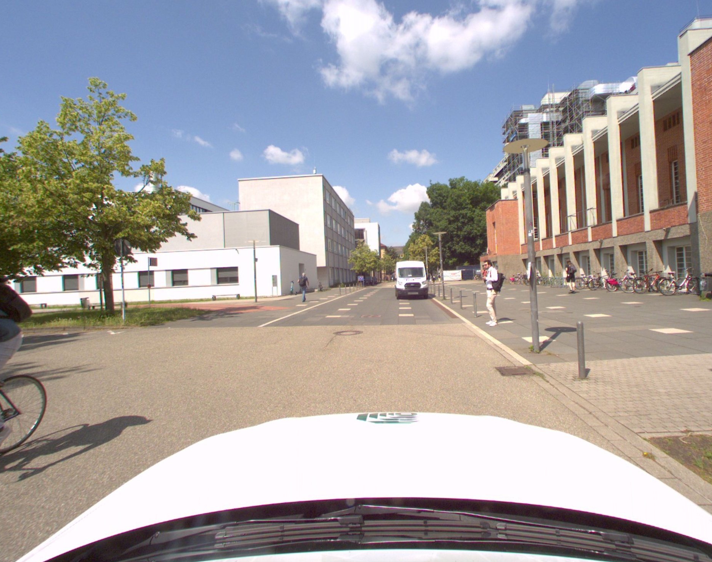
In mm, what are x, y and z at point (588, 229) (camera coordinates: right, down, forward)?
(16087, -3511, 24461)

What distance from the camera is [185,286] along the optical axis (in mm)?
34743

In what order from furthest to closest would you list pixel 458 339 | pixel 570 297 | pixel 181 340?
pixel 570 297
pixel 181 340
pixel 458 339

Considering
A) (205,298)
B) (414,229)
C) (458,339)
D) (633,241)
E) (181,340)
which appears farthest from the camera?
(414,229)

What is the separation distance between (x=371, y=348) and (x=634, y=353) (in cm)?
463

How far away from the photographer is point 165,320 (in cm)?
1417

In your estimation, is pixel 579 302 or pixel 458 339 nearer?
pixel 458 339

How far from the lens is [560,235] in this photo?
28941 mm

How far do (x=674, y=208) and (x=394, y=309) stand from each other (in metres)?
14.2

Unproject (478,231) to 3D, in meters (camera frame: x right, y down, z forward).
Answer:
(22.42, -9.00, 65.74)

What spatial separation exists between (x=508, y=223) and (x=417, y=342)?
3505 centimetres

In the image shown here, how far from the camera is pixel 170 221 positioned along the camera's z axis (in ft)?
50.2

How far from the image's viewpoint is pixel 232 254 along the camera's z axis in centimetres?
3397

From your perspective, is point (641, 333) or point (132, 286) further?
point (132, 286)

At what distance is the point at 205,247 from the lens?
36518mm

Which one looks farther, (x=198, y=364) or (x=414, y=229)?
(x=414, y=229)

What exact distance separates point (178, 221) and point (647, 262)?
24.4 m

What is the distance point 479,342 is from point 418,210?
7079cm

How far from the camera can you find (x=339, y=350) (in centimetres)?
764

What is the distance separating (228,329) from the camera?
11.4 metres

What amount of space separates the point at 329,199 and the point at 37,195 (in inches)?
1867

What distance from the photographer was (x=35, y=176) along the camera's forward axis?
11.0 m

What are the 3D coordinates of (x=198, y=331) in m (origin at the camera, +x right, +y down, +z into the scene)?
(-4.59, 1.46, 11.32)
